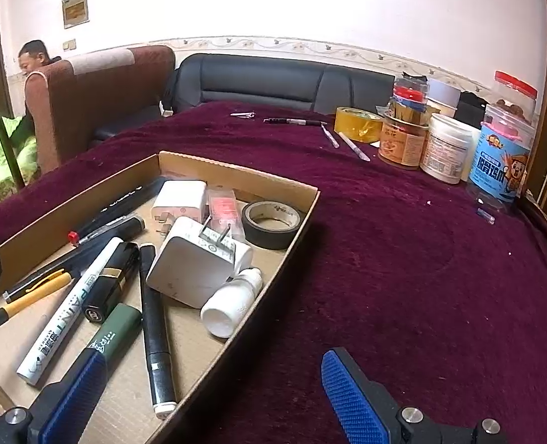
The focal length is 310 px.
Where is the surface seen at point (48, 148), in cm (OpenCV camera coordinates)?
(-96.5, -37.1, 108.7)

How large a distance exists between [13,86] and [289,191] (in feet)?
10.836

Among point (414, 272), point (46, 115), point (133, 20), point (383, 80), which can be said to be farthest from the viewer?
point (133, 20)

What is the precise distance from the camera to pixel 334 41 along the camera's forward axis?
57.44 inches

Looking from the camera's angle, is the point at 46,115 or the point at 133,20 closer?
the point at 46,115

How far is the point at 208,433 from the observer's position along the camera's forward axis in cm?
13.1

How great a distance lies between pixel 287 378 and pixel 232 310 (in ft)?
0.176

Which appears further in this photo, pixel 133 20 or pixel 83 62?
pixel 133 20

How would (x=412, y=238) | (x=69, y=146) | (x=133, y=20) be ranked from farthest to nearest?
(x=133, y=20) → (x=69, y=146) → (x=412, y=238)

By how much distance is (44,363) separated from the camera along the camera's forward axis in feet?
0.437

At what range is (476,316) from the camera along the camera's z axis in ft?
0.751

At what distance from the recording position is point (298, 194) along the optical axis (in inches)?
11.89

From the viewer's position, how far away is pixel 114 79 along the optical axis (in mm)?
1266

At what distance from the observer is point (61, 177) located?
351 mm

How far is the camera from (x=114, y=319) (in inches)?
6.55

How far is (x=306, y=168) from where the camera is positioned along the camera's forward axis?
43.4 cm

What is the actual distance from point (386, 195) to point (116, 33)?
2.175 meters

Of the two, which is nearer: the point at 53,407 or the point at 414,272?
the point at 53,407

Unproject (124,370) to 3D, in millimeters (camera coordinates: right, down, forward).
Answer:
(-85, 86, 151)

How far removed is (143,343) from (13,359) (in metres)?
0.096

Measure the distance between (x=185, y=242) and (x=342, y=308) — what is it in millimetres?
125

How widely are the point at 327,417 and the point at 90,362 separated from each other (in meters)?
0.131

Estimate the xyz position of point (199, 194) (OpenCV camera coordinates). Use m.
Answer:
(-0.068, -0.026, 0.282)
